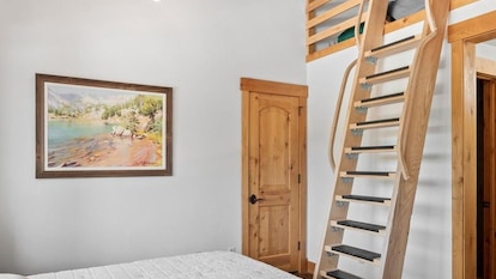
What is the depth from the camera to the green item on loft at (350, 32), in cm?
394.4
